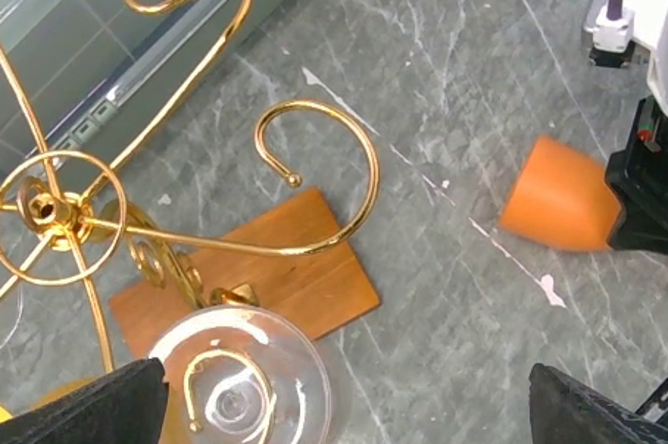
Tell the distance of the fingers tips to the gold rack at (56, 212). 6.3 inches
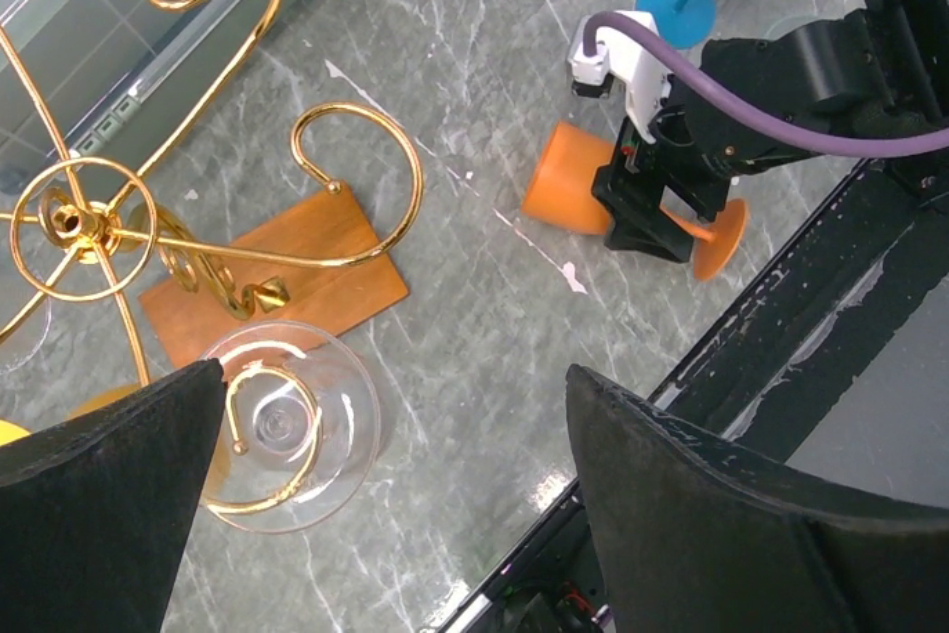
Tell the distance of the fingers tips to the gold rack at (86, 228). 5.7 inches
